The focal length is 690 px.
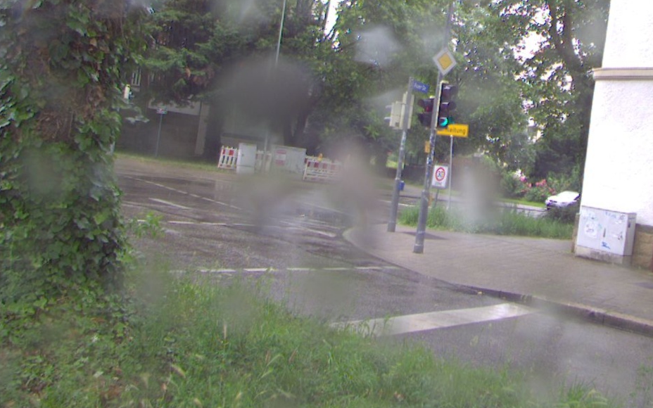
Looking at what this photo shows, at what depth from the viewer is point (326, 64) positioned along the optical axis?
35400 millimetres

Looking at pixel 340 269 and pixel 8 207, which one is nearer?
pixel 8 207

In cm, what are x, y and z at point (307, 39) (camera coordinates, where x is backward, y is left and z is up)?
(-3527, 88, 806)

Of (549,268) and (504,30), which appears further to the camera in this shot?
(504,30)

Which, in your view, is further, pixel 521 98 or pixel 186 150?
pixel 186 150

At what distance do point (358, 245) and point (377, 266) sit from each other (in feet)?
8.18

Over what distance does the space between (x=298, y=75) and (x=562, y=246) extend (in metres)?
21.1

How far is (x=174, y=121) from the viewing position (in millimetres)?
49879

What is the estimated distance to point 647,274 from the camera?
41.7 feet

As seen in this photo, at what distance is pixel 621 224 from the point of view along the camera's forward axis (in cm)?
1310

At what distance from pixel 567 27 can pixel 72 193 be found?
23.5 metres

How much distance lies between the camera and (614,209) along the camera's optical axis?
1370 cm

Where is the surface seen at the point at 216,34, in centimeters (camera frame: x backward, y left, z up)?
(-3341, 506, 771)

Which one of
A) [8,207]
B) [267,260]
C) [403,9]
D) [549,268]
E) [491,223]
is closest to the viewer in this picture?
[8,207]

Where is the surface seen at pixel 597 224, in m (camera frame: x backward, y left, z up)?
(-13.51, -5.50, -0.42)

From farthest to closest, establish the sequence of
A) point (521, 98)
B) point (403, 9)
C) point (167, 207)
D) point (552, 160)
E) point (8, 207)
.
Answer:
point (552, 160) → point (403, 9) → point (521, 98) → point (167, 207) → point (8, 207)

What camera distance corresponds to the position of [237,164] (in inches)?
1299

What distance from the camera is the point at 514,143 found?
63.8 meters

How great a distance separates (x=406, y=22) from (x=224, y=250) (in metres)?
26.9

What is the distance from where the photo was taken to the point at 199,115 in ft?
159

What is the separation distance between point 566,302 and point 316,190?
2621cm

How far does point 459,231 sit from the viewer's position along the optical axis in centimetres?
1742

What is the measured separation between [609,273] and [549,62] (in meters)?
13.3
